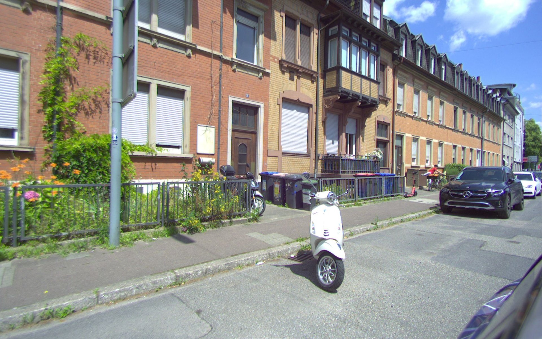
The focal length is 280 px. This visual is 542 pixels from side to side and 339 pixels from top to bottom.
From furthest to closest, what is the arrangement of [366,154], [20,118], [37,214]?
[366,154], [20,118], [37,214]

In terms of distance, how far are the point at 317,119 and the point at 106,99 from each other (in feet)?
27.2

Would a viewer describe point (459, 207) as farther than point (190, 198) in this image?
Yes

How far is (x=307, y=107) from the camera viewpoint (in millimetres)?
12433

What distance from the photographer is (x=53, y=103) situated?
21.5 ft

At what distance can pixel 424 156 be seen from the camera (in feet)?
65.9

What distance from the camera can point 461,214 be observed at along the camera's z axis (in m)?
9.43

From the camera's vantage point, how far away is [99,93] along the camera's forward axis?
7.09 m

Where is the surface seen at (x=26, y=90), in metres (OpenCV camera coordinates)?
(-5.40, -1.64, 6.29)

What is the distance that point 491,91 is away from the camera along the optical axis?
3148cm

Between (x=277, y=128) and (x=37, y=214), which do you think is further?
(x=277, y=128)

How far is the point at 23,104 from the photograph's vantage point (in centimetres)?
623

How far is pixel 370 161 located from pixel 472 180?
453 centimetres

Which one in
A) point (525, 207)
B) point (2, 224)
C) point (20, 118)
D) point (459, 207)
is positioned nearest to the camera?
point (2, 224)

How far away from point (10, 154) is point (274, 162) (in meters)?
7.68

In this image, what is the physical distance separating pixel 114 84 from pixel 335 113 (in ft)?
35.7

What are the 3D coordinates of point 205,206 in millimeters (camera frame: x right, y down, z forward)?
(-1398, 867, 6304)

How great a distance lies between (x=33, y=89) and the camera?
6.36m

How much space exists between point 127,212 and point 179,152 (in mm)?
3151

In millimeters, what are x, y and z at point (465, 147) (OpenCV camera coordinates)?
(18626, -1664, 26358)

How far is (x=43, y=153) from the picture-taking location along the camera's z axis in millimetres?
6507

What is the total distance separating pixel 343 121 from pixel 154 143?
9.26m

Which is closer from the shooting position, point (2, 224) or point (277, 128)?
point (2, 224)
